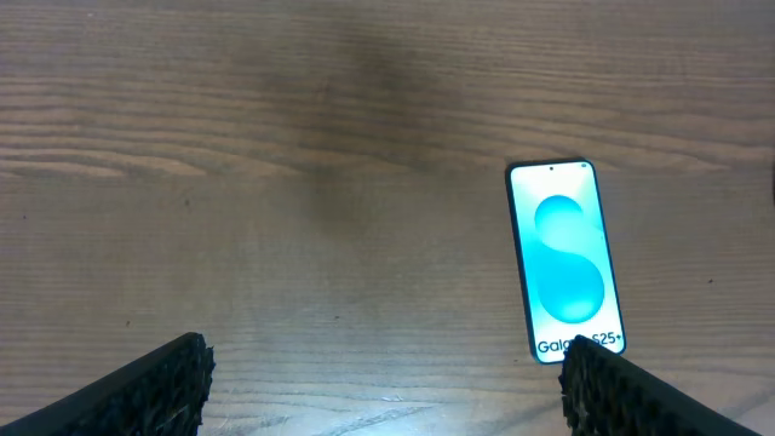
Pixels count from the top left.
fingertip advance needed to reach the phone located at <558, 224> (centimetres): 21.1
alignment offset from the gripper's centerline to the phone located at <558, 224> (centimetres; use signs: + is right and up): [13.6, -7.1]
